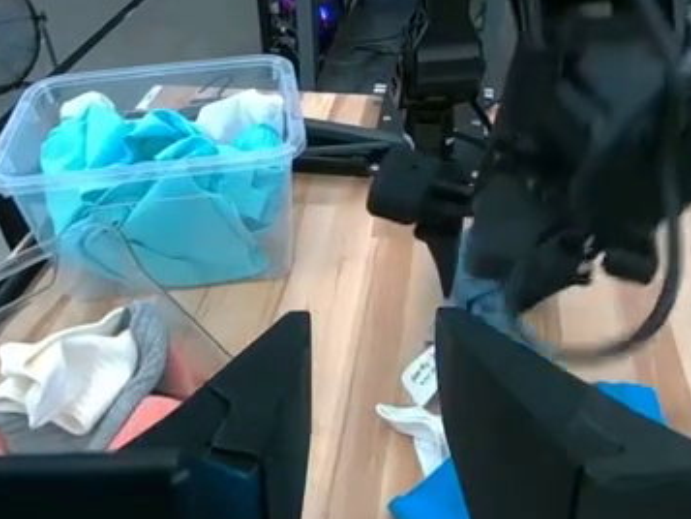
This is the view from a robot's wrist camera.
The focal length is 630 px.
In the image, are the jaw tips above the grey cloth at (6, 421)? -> yes
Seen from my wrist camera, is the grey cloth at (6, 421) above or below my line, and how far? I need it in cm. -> down: 19.1
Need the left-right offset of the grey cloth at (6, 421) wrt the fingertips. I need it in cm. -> left: 21.1
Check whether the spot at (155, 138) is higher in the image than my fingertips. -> yes
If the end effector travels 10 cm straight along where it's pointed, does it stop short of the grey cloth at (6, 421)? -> yes
